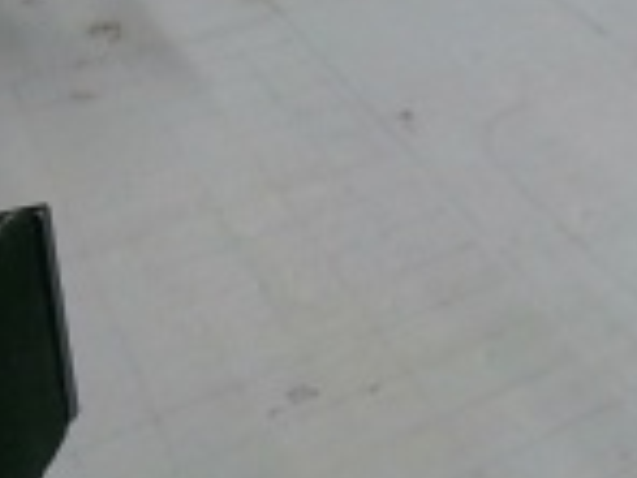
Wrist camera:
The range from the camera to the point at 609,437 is 25.6 cm.
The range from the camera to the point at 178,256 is 32.4 cm.
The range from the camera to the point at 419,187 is 34.5 cm.
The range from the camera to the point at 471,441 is 25.9 cm.
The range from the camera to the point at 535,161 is 35.3 cm.
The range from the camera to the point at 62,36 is 44.2 cm.
